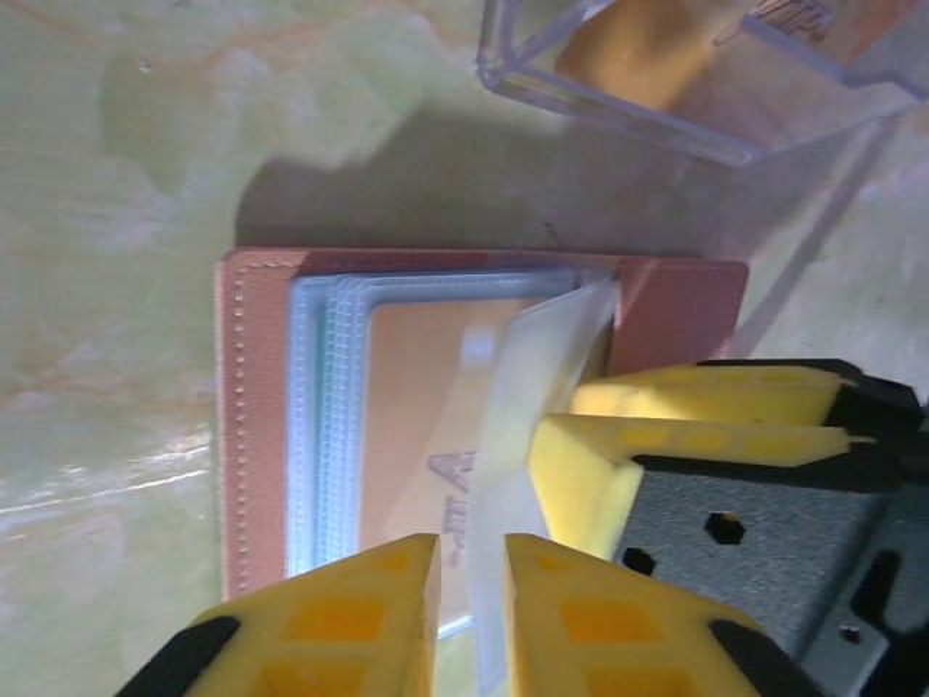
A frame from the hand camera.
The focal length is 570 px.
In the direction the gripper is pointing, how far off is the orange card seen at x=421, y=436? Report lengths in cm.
3.0 centimeters
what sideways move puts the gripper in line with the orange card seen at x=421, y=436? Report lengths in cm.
1.1 centimeters left
